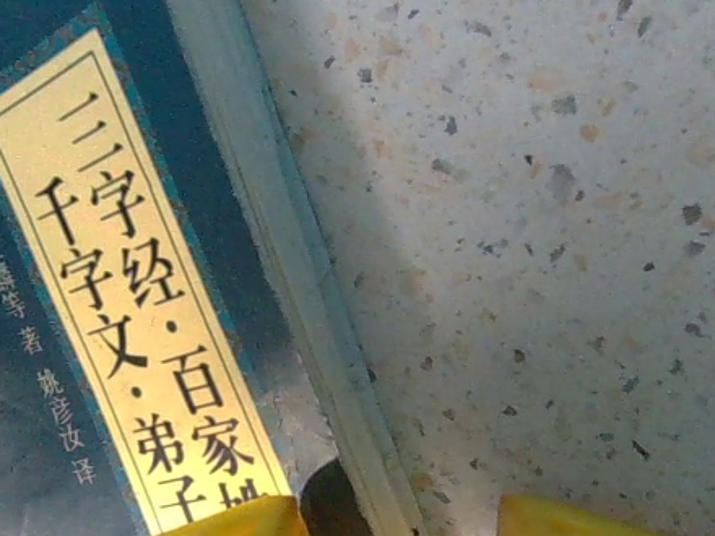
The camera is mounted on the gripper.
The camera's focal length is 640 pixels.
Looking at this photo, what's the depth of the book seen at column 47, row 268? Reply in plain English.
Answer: Looks like 101mm.
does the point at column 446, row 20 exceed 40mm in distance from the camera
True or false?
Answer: true
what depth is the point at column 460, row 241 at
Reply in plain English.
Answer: It's about 91mm away.
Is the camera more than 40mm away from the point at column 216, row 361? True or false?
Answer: true
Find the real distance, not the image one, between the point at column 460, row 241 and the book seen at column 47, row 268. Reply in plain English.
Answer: About 64mm.
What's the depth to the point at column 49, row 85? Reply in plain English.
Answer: Looks like 93mm.
